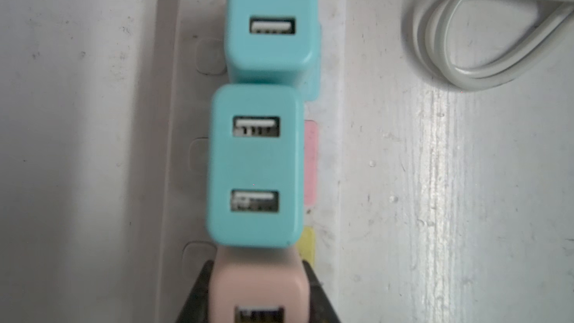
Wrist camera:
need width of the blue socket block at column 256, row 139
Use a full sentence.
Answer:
To fit around the blue socket block at column 256, row 139, the fingers should spread 2.5cm.
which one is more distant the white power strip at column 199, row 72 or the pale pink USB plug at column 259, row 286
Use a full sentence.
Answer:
Depth comparison of the white power strip at column 199, row 72 and the pale pink USB plug at column 259, row 286: the farther is the white power strip.
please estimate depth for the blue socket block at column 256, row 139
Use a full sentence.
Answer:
From the lens, the blue socket block at column 256, row 139 is about 6.9cm away.
